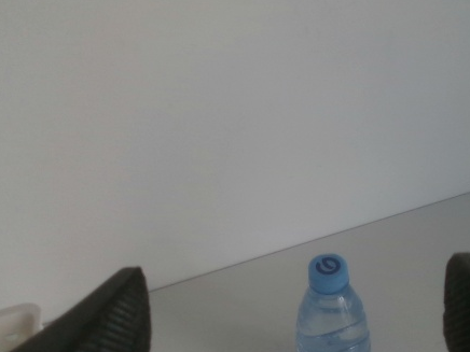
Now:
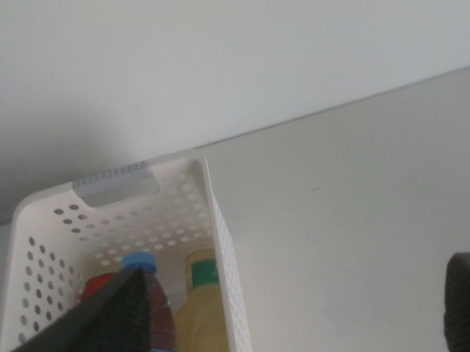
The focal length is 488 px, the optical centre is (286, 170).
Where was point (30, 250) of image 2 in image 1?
out of view
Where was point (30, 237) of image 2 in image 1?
out of view
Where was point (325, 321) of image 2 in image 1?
out of view
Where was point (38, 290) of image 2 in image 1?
out of view
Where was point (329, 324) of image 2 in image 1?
out of view
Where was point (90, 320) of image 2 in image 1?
on the gripper
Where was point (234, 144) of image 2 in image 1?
hidden
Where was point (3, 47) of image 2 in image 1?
out of view
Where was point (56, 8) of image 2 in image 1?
out of view
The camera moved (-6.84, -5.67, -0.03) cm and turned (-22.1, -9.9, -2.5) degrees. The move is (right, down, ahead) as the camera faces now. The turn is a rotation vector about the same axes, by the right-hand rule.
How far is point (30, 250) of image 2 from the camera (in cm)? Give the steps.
Same point in image 1: out of view, so can't triangulate
Depth by eye ~ 43.7 cm
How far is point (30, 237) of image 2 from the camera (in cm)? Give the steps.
Same point in image 1: out of view, so can't triangulate
Depth by eye ~ 44.5 cm
